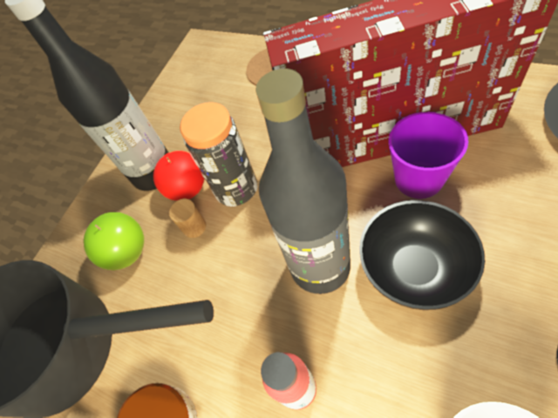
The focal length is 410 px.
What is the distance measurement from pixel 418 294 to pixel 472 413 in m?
0.153

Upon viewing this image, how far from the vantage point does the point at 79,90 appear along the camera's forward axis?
0.451 meters

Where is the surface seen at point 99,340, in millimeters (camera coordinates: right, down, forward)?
(-217, 160, 484)

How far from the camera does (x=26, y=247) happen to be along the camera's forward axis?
1531 millimetres

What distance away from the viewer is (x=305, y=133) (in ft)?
0.937

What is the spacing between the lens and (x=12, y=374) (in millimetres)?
507

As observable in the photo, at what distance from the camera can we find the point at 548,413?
405 mm

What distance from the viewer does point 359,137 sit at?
531 millimetres

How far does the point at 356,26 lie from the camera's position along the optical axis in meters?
0.418

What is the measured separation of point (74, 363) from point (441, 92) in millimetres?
518

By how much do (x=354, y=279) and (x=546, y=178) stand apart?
0.266 meters

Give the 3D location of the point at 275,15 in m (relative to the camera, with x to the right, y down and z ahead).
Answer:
(-0.021, -0.925, 1.957)

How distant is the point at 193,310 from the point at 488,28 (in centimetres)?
40.2

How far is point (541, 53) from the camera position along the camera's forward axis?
5.120ft

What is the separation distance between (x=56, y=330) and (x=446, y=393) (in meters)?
0.476

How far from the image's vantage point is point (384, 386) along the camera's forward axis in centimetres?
43.8

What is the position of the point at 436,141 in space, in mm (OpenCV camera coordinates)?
(195, -84, 524)

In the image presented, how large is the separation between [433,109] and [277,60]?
214mm
